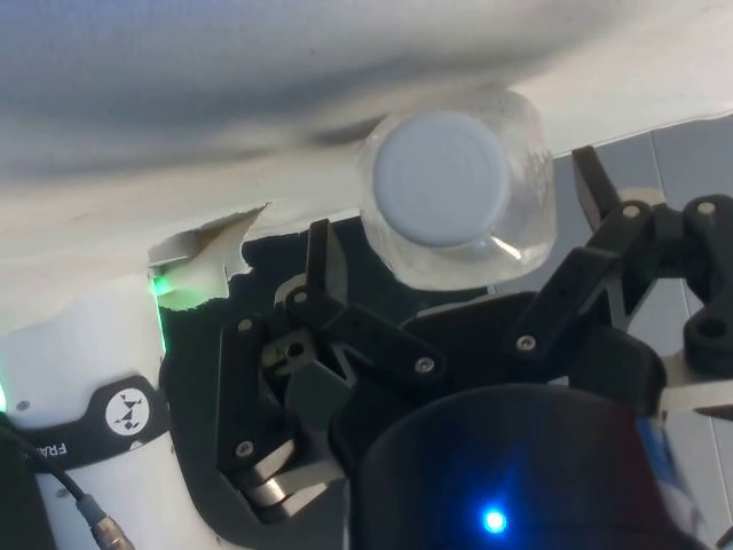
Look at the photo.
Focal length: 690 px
The real width of the white cap seen at column 441, row 166 is roughly 3.1cm.
The z-distance from the camera to the bottle seen at column 459, row 201 is 15.9cm.
